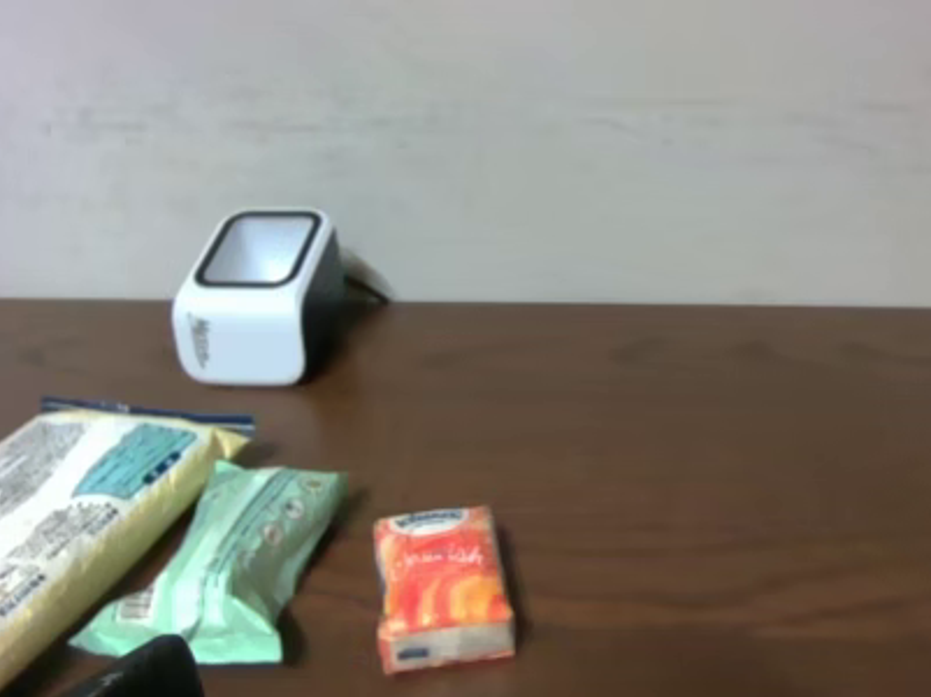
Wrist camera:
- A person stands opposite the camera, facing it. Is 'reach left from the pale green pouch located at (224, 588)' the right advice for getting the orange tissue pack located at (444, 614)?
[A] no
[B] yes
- [B]
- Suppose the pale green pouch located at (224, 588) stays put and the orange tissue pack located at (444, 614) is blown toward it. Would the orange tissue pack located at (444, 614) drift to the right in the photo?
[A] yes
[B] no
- [B]
